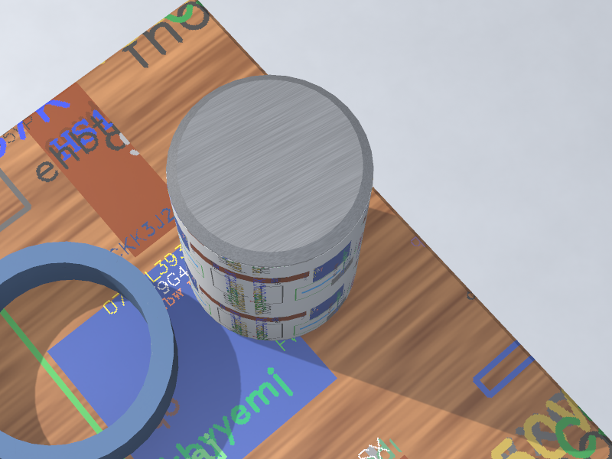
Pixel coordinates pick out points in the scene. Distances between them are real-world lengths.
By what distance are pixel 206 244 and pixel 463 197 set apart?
3.657ft

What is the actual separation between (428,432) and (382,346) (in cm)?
4.1

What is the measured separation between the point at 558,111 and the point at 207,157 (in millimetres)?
1186

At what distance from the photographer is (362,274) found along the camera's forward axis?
53.6 cm

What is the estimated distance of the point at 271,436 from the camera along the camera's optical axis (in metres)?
0.511

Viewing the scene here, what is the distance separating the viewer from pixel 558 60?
1583 mm

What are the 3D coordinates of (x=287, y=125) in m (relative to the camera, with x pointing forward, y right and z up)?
(0.439, -0.007, 0.037)

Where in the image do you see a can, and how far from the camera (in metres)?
(270, 203), 0.428 metres

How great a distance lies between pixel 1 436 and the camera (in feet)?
1.592

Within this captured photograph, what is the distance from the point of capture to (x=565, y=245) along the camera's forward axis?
1498 millimetres

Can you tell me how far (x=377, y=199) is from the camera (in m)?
0.548

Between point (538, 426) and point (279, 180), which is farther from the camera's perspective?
point (538, 426)

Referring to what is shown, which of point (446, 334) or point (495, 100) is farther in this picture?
point (495, 100)

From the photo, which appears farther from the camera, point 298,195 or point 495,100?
point 495,100

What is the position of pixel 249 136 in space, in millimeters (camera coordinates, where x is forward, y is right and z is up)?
(437, -20, 33)

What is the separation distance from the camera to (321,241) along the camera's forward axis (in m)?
0.425

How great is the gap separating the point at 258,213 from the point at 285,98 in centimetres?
4.5

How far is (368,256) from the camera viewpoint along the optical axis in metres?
0.539
